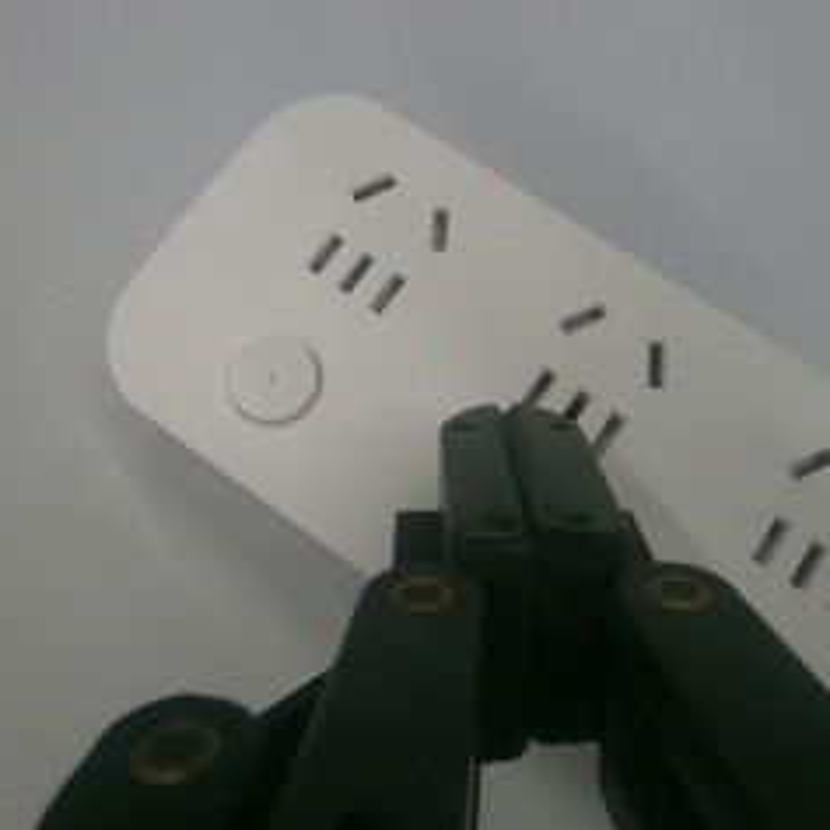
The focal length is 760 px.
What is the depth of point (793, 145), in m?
0.17
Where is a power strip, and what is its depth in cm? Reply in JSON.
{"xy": [369, 292], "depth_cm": 12.6}
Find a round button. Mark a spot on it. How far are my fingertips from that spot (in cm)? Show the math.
Where the fingertips would meet: pixel (482, 464), depth ≈ 11.2 cm
Round button: pixel (271, 369), depth ≈ 12.2 cm
Ahead = object depth − fingertip depth = 12.2 − 11.2 = 1.0 cm
Right of the fingertips ≈ -3.3 cm
Down from the fingertips ≈ -1.5 cm
Distance = √(ahead² + right² + down²) = √(1.0² + (-3.3)² + (-1.5)²) = 3.8 cm
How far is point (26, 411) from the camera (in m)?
0.16
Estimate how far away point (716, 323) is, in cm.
12.3
